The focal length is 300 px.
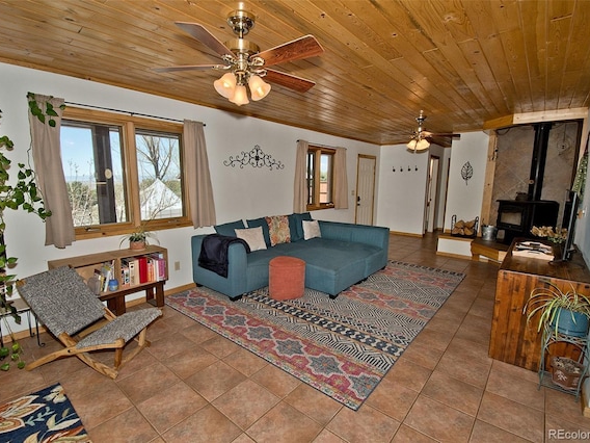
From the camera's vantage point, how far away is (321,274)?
376 cm

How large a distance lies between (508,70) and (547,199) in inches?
137

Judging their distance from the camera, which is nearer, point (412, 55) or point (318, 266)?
point (412, 55)

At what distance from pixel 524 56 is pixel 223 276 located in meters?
3.53

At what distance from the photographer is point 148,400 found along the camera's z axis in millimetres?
2030

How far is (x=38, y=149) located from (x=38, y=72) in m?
0.71

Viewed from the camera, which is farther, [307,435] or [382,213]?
[382,213]

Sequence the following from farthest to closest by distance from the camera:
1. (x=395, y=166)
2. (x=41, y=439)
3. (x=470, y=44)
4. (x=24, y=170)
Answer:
(x=395, y=166) > (x=24, y=170) > (x=470, y=44) > (x=41, y=439)

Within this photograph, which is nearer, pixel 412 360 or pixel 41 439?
pixel 41 439

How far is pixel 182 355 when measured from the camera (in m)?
2.56

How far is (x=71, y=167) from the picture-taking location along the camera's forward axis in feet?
9.88

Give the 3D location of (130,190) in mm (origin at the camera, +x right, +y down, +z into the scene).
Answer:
(-1924, -357, 3429)

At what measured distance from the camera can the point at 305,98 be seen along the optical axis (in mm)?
3739

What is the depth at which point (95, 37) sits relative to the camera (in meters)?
2.11

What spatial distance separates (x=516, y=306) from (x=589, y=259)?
829 mm

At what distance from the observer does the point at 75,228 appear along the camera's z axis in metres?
3.05

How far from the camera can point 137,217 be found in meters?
3.50

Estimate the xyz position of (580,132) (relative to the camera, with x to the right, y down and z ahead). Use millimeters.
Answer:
(4271, -1333, 4680)

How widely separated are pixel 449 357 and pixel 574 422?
2.65 feet

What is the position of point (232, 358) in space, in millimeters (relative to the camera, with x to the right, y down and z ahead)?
(-536, 1157, 2524)

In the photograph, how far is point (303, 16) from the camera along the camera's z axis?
6.06 ft

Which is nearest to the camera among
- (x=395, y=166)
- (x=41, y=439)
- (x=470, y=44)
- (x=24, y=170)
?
(x=41, y=439)

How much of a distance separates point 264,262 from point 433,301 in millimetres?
2166
